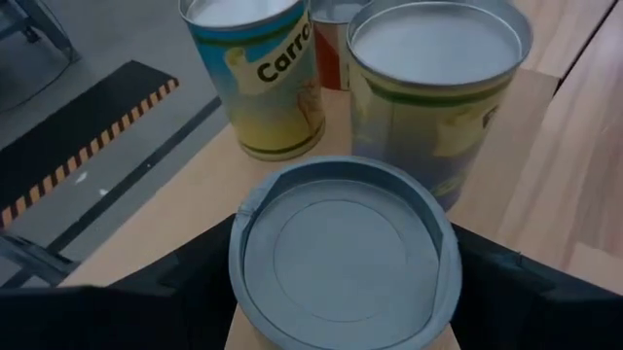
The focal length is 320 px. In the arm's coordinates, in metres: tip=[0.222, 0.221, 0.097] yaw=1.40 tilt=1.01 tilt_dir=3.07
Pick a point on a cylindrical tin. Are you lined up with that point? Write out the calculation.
Cylindrical tin: at (345, 259)
Going straight down, the gripper lands at: (343, 233)
Offset right in the image ≈ 0.001 m
Offset up in the image ≈ -0.015 m
Image right, in the arm's axes = (cos(yaw), sin(yaw)) = (cos(1.40), sin(1.40)) = (0.170, 0.985)
Image up, in the arm's axes = (-sin(yaw), cos(yaw)) = (-0.985, 0.170)
Move = offset right × image right + offset up × image up = 0.001 × (0.170, 0.985) + (-0.015) × (-0.985, 0.170) = (0.015, -0.002) m
Goal = tip + move = (0.222, 0.221) + (0.015, -0.002) = (0.237, 0.219) m
Distance to move = √(0.015² + (-0.002)²) = 0.015 m
Lined up (within 0.02 m)? 0.015 < 0.02, so yes
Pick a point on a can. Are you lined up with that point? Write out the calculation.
Can: at (251, 33)
Going straight down, the gripper lands at: (343, 233)
Offset right in the image ≈ -0.035 m
Offset up in the image ≈ 0.088 m
Image right, in the arm's axes = (cos(yaw), sin(yaw)) = (cos(1.40), sin(1.40)) = (0.170, 0.985)
Image up, in the arm's axes = (-sin(yaw), cos(yaw)) = (-0.985, 0.170)
Move = offset right × image right + offset up × image up = -0.035 × (0.170, 0.985) + 0.088 × (-0.985, 0.170) = (-0.093, -0.020) m
Goal = tip + move = (0.222, 0.221) + (-0.093, -0.020) = (0.129, 0.201) m
Distance to move = √((-0.093)² + (-0.020)²) = 0.095 m
Lined up (within 0.02 m)? 0.095 ≥ 0.02, so no
